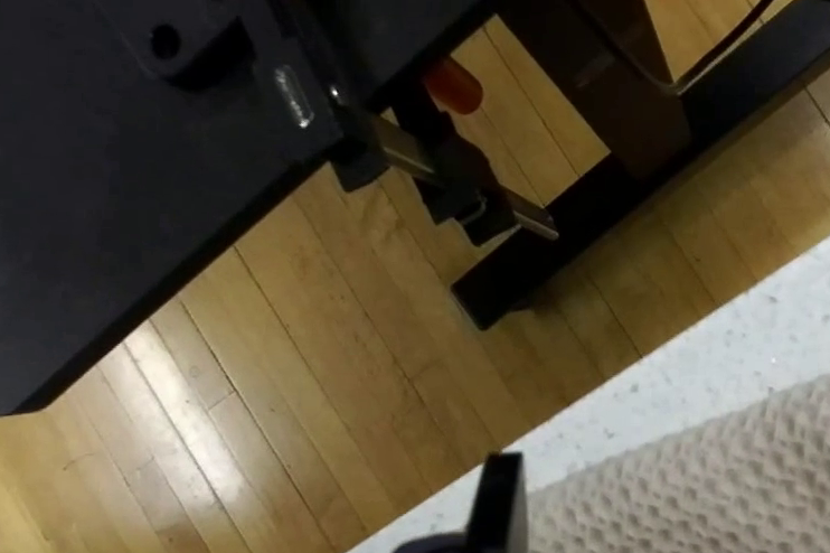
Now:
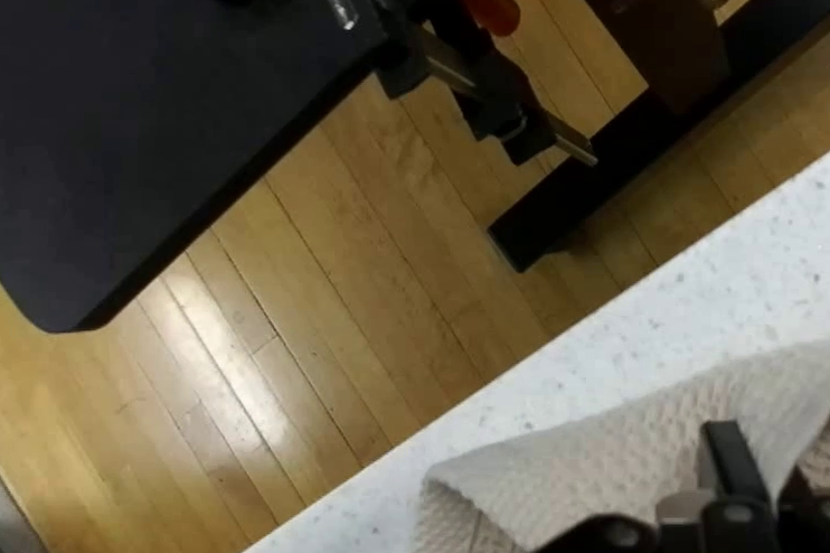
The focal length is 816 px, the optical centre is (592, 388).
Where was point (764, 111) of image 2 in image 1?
[724, 176]
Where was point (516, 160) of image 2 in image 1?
[476, 242]
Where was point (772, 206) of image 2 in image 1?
[726, 319]
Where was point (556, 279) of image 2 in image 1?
[519, 337]
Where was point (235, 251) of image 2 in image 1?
[192, 304]
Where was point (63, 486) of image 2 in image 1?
[3, 546]
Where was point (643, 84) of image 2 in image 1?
[606, 150]
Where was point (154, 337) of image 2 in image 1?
[106, 390]
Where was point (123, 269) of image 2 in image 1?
[67, 352]
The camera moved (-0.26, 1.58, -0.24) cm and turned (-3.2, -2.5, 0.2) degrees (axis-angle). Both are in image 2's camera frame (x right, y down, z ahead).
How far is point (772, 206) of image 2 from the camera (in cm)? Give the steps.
In image 1: (726, 319)
Lens distortion: small
Corrected for the turn = (726, 319) rotated by (3.2, 2.5, -0.2) degrees = (764, 272)
Parallax in y = 272 - 206 = 66 px
Pixels from centre = 272 - 388 = -116 px
Depth = (focal length * move down - pixels from centre * move ahead) / parallax = (816 * 1.58 - (-116) * (-0.24)) / 66 = (1289.28 - 27.84) / 66 = 1261.44 / 66 = 19.1 cm
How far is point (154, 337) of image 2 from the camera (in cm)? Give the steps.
In image 1: (106, 390)
Lens distortion: small
Corrected for the turn = (106, 390) rotated by (3.2, 2.5, -0.2) degrees = (152, 346)
Parallax in y = 346 - 337 = 9 px, too small to triangulate
Depth by eye: about 128.2 cm
